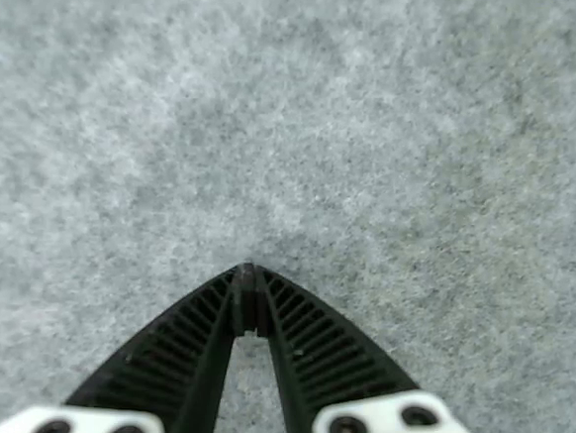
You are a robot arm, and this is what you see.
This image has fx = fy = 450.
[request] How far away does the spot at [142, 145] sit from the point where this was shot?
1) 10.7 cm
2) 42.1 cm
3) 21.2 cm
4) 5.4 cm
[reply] 1) 10.7 cm
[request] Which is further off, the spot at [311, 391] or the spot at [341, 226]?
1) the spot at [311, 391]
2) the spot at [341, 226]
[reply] 2) the spot at [341, 226]
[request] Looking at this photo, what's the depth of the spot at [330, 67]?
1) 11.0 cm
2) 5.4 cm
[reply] 1) 11.0 cm
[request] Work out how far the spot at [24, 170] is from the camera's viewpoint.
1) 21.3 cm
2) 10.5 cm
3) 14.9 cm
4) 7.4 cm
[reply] 2) 10.5 cm
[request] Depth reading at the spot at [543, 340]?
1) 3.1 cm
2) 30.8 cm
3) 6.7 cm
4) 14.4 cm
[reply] 4) 14.4 cm
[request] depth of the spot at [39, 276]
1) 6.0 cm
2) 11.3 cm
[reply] 2) 11.3 cm
